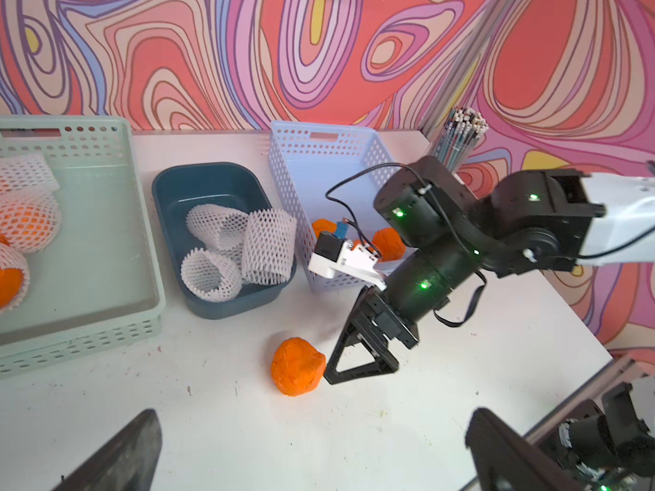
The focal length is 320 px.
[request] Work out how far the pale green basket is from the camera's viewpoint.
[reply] about 40.7 cm
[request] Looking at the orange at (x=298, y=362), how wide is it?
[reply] about 6.4 cm
